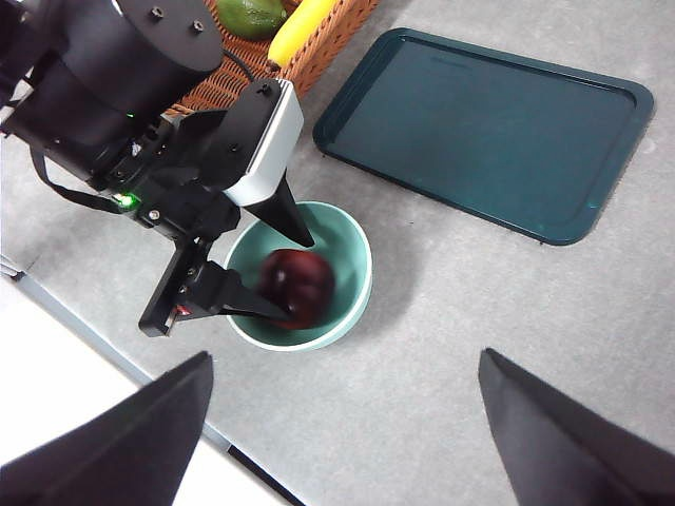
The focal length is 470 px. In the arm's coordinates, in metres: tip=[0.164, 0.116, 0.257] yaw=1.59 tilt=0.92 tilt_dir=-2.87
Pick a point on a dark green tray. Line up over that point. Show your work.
Dark green tray: pixel (485, 128)
Spot straight below the gripper: (452, 462)
Gap right in the image: about 0.056 m
Gap up in the image: about 0.268 m
Image right, in the arm's axes = (cos(yaw), sin(yaw)) = (cos(1.59), sin(1.59)) = (-0.019, 1.000)
Image up, in the arm's axes = (-sin(yaw), cos(yaw)) = (-1.000, -0.019)
Move = gap right * image right + gap up * image up = 0.056 * (-0.019, 1.000) + 0.268 * (-1.000, -0.019) = (-0.269, 0.051) m
Target = tip + move = (0.164, 0.116) + (-0.269, 0.051) = (-0.105, 0.167) m
Distance to move = sqrt((-0.269)^2 + 0.051^2) = 0.274 m
Lined up to begin with (within 0.02 m)? 0.274 >= 0.02, so no
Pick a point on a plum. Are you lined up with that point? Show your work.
Plum: pixel (299, 286)
Spot straight below the gripper: (452, 462)
Gap right in the image: about -0.092 m
Gap up in the image: about 0.112 m
Image right, in the arm's axes = (cos(yaw), sin(yaw)) = (cos(1.59), sin(1.59)) = (-0.019, 1.000)
Image up, in the arm's axes = (-sin(yaw), cos(yaw)) = (-1.000, -0.019)
Move = gap right * image right + gap up * image up = -0.092 * (-0.019, 1.000) + 0.112 * (-1.000, -0.019) = (-0.110, -0.094) m
Target = tip + move = (0.164, 0.116) + (-0.110, -0.094) = (0.054, 0.022) m
Distance to move = sqrt((-0.110)^2 + (-0.094)^2) = 0.145 m
Lined up (within 0.02 m)? 0.145 >= 0.02, so no
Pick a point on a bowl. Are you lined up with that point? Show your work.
Bowl: pixel (354, 254)
Spot straight below the gripper: (452, 462)
Gap right in the image: about -0.055 m
Gap up in the image: about 0.143 m
Image right, in the arm's axes = (cos(yaw), sin(yaw)) = (cos(1.59), sin(1.59)) = (-0.019, 1.000)
Image up, in the arm's axes = (-sin(yaw), cos(yaw)) = (-1.000, -0.019)
Move = gap right * image right + gap up * image up = -0.055 * (-0.019, 1.000) + 0.143 * (-1.000, -0.019) = (-0.142, -0.058) m
Target = tip + move = (0.164, 0.116) + (-0.142, -0.058) = (0.022, 0.058) m
Distance to move = sqrt((-0.142)^2 + (-0.058)^2) = 0.153 m
Lined up (within 0.02 m)? 0.153 >= 0.02, so no
